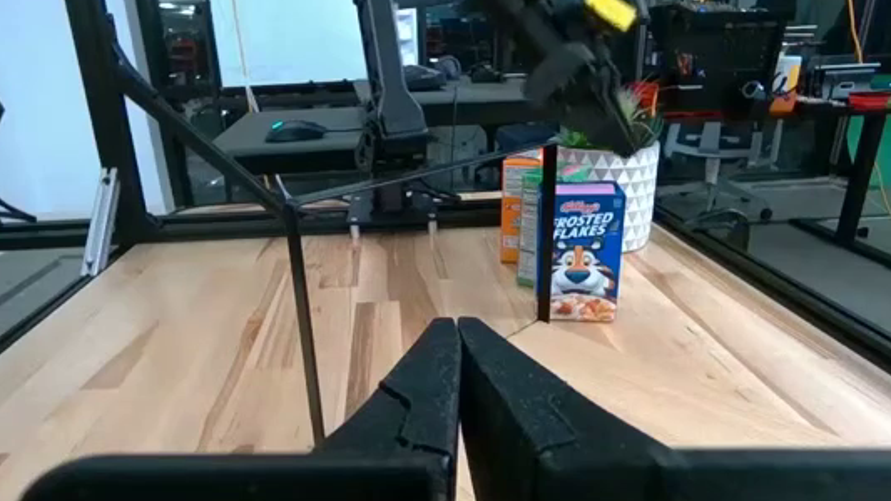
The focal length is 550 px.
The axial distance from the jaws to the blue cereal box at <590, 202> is 35.8 cm.
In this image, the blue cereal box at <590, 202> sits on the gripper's right.
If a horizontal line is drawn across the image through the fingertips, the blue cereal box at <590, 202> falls above it.
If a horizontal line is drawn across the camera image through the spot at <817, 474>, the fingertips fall above it.
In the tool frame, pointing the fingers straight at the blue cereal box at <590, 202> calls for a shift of 14.4 cm to the right and 7.3 cm down.
